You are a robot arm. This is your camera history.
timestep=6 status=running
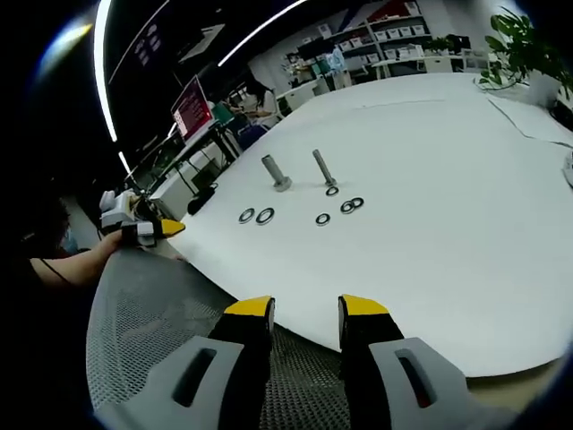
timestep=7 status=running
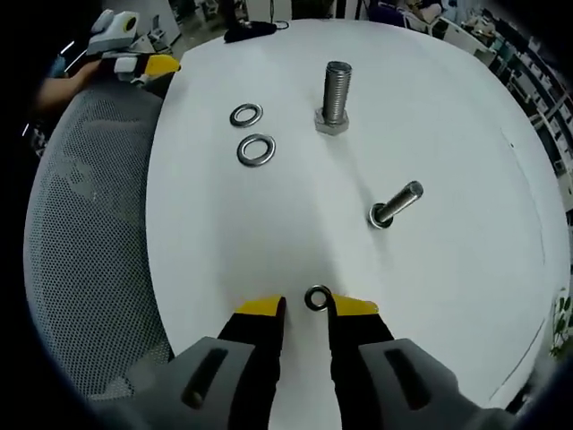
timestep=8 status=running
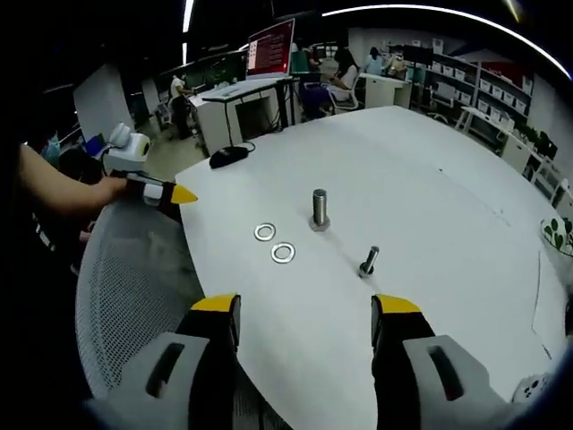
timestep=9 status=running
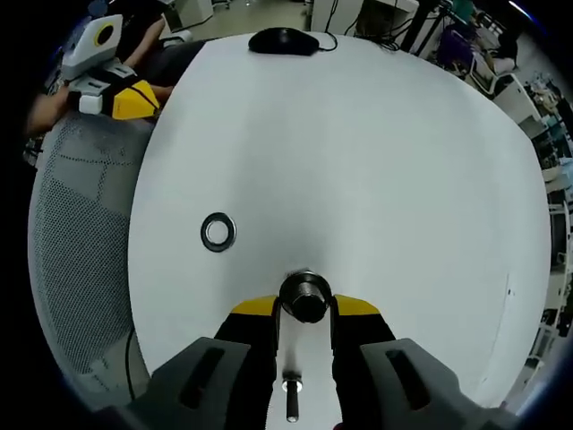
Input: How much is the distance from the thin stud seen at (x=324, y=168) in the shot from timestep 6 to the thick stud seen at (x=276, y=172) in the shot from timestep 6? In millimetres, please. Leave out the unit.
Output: 96
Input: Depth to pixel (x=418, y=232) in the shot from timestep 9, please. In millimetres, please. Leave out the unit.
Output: 172
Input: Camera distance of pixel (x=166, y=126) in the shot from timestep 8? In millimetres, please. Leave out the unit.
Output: 3661
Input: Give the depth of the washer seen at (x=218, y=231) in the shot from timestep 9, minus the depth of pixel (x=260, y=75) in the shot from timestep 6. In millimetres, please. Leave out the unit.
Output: -4048
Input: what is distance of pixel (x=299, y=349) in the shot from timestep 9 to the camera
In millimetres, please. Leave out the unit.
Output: 147
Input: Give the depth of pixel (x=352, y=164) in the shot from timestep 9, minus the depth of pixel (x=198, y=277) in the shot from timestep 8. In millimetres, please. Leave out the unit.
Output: -68
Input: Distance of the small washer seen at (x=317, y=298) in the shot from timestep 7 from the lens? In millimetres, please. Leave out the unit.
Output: 125
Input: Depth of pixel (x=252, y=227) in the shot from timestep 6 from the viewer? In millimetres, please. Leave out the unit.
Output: 304
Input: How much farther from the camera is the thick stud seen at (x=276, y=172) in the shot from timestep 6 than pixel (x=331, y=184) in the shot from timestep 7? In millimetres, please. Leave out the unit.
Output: 175
